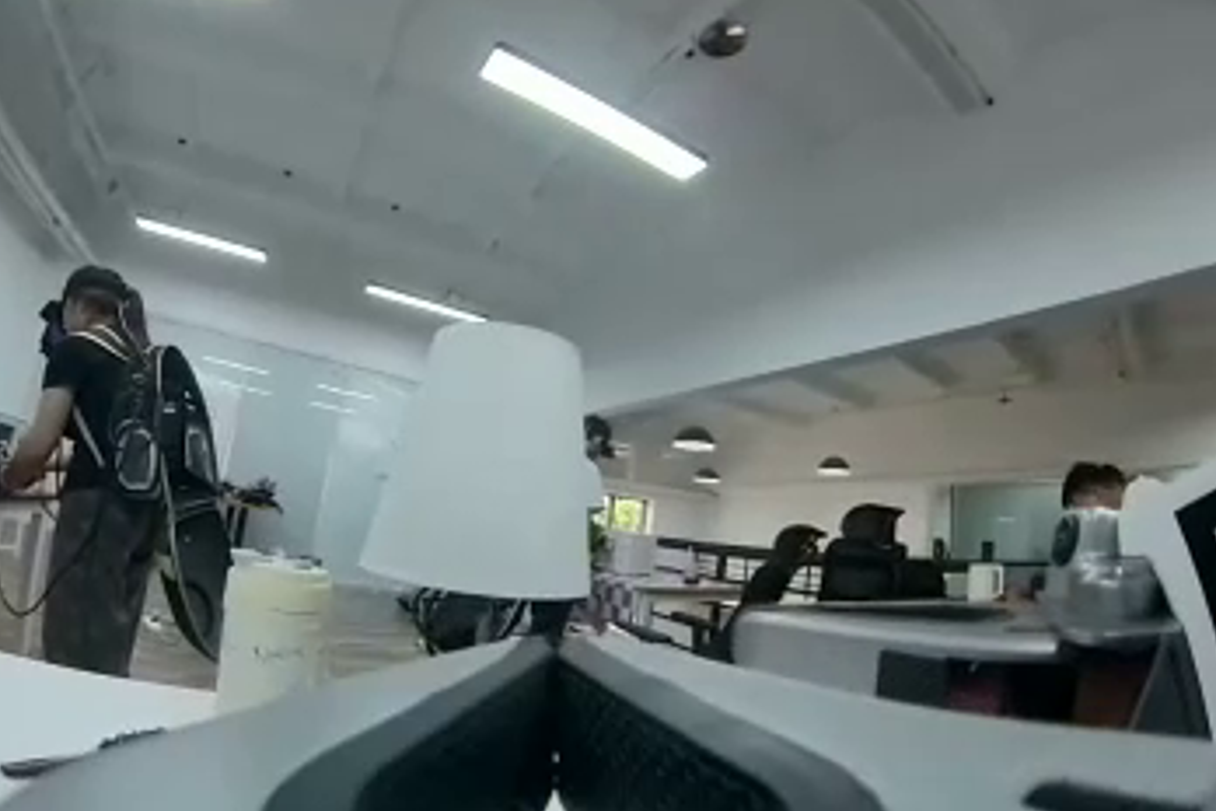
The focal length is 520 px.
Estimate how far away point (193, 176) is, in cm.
410.3
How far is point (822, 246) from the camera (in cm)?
316.9
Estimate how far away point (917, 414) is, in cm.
550.4
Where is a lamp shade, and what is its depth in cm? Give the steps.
Pixel: (480, 463)
Endpoints: (472, 591), (502, 324)
Size in the image = sqrt((502 - 472)^2 + (591 - 324)^2) = 269 px
Actual size: about 16.7 cm
Distance from the camera = focal length * actual size / size in the image = 520 * 16.7 / 269 = 32.3 cm
